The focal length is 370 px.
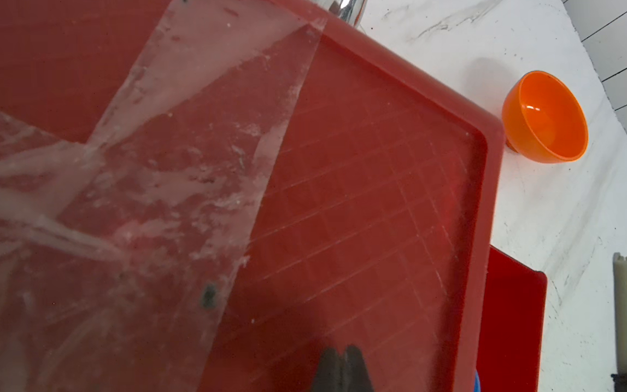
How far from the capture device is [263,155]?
11.0 cm

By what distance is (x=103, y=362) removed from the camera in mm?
86

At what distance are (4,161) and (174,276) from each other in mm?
48

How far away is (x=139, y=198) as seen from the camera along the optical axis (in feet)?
0.31

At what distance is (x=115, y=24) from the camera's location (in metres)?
0.10

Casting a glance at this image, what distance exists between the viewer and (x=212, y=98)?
108 mm

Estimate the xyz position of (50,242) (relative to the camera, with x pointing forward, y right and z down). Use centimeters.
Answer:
(8.6, -6.2, 1.0)

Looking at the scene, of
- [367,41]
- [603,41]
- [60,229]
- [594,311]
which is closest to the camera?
[60,229]

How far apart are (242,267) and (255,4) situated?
8.2 cm

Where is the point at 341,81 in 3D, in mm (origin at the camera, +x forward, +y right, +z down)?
(125, 9, -38)

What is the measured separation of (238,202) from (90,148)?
4.1cm

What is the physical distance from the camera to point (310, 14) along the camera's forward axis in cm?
12.6

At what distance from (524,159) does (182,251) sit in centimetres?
49.8

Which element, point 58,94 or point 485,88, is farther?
point 485,88

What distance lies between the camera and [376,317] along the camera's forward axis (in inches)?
4.40

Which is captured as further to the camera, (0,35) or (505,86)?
(505,86)

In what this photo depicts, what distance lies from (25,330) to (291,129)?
0.08 metres

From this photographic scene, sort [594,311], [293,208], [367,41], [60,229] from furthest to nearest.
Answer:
[594,311] > [367,41] > [293,208] > [60,229]

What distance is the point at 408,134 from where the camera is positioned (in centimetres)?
13.1

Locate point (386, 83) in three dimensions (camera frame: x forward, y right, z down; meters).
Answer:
(0.133, 0.027, -0.039)

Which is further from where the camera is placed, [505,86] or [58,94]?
[505,86]

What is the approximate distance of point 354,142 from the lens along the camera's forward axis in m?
0.12
